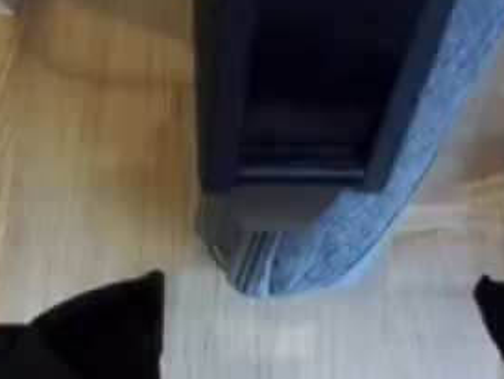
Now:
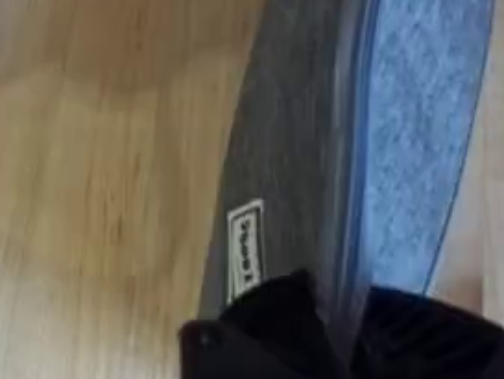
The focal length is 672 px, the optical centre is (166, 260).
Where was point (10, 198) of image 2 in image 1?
[81, 81]
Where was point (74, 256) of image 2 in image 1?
[139, 130]
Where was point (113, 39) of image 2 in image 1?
out of view
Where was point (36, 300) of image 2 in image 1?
[108, 171]
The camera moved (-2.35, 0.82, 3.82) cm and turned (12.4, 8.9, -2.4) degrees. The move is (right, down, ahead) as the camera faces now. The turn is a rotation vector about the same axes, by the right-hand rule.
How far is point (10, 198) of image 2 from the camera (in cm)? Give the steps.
Same point in image 1: (81, 81)
Lens distortion: small
With the camera's turn undone = (81, 81) rotated by (-12.4, -8.9, 2.4) degrees = (-19, 222)
Shift in x = -19 - 10 = -29 px
Pixels from centre = -19 - 166 = -185 px
Depth = (focal length · move right - pixels from centre · move ahead) / shift = (672 · (-2.35) - (-185) · 3.82) / (-29) = (-1579.2 - (-706.7)) / (-29) = -872.5 / (-29) = 30.1 cm
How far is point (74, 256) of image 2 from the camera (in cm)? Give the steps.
Same point in image 1: (139, 130)
Lens distortion: small
With the camera's turn undone = (139, 130) rotated by (-12.4, -8.9, 2.4) degrees = (36, 273)
Shift in x = 36 - 74 = -38 px
Pixels from centre = 36 - 166 = -130 px
Depth = (focal length · move right - pixels from centre · move ahead) / shift = (672 · (-2.35) - (-130) · 3.82) / (-38) = (-1579.2 - (-496.6)) / (-38) = -1082.6 / (-38) = 28.5 cm
